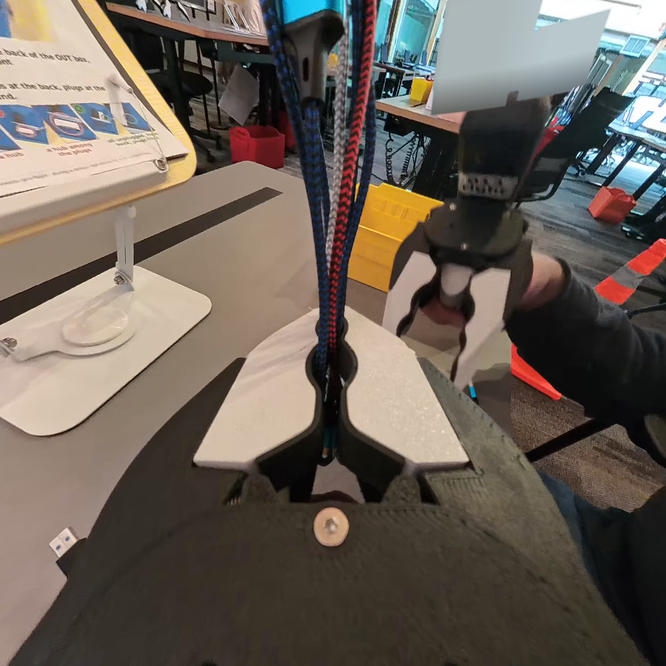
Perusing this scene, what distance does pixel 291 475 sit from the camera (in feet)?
0.232

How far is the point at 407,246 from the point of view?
237mm

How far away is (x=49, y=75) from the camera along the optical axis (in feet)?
0.740

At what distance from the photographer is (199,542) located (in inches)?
1.85

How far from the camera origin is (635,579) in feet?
0.764

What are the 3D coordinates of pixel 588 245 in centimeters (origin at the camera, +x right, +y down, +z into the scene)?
(253.5, -86.7, 277.7)

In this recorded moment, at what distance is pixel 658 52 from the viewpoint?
13.453 ft

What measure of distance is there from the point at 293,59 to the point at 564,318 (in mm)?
328

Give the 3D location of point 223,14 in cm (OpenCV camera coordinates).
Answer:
(-105.1, -306.2, 268.2)

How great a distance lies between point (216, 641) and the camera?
1.48 inches

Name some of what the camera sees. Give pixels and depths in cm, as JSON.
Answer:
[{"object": "yellow bin", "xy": [382, 237], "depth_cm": 41.2}, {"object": "loose usb plug", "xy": [63, 544], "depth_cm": 18.3}]

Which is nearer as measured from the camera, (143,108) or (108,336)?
(143,108)

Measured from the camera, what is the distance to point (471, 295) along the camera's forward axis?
0.207 meters

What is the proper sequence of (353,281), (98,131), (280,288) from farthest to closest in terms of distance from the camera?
(353,281) > (280,288) > (98,131)

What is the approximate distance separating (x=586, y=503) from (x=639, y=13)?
7.363 meters

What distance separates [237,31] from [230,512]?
2.853 metres

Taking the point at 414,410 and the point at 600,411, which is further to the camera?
the point at 600,411

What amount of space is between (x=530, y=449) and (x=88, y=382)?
1393 mm
